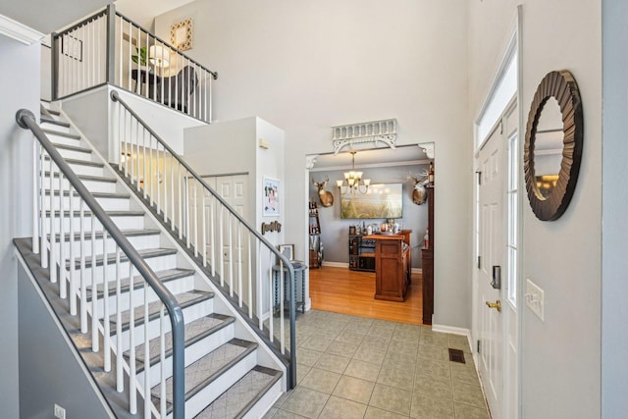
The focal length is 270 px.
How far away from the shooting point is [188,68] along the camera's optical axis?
15.3 ft

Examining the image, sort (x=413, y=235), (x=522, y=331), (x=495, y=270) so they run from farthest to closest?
1. (x=413, y=235)
2. (x=495, y=270)
3. (x=522, y=331)

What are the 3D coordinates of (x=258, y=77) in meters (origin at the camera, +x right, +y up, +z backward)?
(-0.93, 2.21, -4.55)

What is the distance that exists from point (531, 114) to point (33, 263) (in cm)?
276

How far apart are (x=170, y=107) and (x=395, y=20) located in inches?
136

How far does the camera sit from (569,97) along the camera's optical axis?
31.4 inches

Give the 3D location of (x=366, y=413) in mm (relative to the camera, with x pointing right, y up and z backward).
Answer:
(390, -1518, -2025)

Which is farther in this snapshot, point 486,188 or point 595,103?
point 486,188

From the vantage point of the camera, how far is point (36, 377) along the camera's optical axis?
163 cm

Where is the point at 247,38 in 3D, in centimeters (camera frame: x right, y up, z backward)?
(-113, 292, -466)

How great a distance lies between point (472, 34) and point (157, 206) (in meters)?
3.84

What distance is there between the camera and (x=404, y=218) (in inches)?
264

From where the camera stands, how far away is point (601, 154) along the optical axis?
0.66 m

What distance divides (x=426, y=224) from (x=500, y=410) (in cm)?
508

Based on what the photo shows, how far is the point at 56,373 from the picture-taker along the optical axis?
153 centimetres

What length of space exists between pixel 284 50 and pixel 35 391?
4699mm

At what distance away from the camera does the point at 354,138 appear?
3.84 metres

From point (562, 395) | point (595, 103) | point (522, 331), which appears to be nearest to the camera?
point (595, 103)

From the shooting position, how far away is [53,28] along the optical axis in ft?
5.61

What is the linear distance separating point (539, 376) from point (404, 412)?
1311 millimetres

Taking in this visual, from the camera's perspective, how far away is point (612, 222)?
646 millimetres

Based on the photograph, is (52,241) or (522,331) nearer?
(522,331)
